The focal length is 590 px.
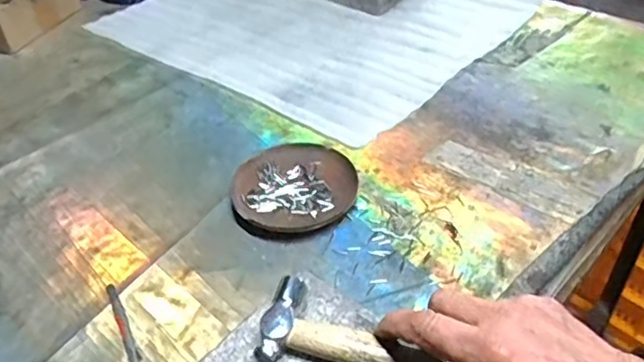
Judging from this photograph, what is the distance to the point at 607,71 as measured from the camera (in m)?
0.69

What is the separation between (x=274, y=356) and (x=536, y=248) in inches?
10.19

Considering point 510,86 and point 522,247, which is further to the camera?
point 510,86

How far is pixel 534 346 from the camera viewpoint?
28.2 centimetres

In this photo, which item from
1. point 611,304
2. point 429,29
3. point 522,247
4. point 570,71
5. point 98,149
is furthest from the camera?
point 611,304

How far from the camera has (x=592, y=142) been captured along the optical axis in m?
0.59

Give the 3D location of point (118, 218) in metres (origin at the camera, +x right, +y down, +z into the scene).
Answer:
(-0.186, 0.034, 0.534)

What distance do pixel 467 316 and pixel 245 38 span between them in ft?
1.92

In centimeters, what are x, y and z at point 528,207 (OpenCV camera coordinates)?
(18.3, 2.3, 53.2)

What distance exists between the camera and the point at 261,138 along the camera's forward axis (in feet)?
2.04

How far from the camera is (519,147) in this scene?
0.59 meters

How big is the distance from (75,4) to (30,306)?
560 mm

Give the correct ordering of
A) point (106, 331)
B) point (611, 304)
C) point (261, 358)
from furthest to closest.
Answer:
point (611, 304) → point (106, 331) → point (261, 358)

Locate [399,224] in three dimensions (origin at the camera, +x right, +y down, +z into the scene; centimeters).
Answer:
(6.8, 3.8, 52.2)

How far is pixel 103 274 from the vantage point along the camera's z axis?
0.48m

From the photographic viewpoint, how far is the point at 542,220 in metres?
0.52

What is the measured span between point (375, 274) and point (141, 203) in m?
0.23

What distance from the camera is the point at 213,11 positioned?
866mm

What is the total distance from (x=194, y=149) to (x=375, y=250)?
235 millimetres

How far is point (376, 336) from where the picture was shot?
1.124ft

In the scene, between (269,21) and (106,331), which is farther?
(269,21)

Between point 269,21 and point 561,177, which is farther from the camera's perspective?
point 269,21
